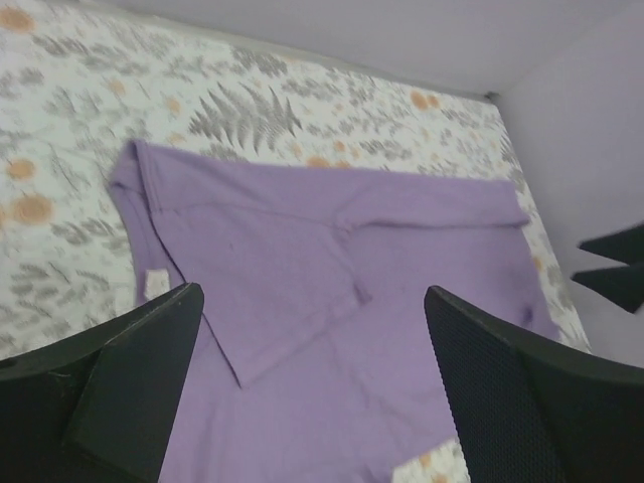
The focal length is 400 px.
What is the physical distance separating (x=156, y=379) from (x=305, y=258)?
351 mm

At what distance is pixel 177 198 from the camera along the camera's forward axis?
1.320 feet

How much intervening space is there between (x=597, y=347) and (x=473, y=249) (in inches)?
13.14

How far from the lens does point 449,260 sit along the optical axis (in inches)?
23.10

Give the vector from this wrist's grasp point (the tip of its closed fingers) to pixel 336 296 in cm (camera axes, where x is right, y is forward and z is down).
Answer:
(2.7, 30.9, 4.1)

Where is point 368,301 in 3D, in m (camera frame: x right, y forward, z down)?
(0.067, 0.482, 0.068)

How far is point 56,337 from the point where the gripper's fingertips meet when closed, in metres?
0.270

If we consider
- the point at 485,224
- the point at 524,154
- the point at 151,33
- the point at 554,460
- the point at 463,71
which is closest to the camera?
the point at 554,460

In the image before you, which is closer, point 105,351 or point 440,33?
point 105,351

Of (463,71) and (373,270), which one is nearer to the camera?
(373,270)

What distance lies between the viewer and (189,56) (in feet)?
1.553

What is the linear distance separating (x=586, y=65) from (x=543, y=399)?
87.8 cm

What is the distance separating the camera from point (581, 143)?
2.420 feet

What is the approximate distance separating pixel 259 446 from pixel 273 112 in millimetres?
388

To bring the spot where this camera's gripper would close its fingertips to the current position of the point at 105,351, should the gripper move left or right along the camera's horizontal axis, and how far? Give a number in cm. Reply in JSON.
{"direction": "left", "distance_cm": 4.3}

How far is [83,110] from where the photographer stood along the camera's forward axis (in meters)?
0.386

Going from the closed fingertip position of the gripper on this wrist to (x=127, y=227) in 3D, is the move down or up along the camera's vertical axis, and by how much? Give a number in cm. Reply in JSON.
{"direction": "up", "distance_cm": 3.4}

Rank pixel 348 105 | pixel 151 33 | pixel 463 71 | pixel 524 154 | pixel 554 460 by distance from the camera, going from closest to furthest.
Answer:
pixel 554 460 → pixel 151 33 → pixel 348 105 → pixel 463 71 → pixel 524 154

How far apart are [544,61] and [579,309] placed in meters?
0.491

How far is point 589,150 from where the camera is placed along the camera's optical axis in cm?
72.7

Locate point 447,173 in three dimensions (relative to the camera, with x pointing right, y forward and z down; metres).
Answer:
(0.223, 0.660, -0.120)

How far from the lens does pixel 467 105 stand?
30.43 inches

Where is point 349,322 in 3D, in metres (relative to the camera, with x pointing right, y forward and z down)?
(0.041, 0.457, 0.089)

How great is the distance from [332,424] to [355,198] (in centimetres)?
27.9

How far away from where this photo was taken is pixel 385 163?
59.0 centimetres

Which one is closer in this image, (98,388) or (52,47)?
(98,388)

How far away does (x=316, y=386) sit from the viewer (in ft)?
1.349
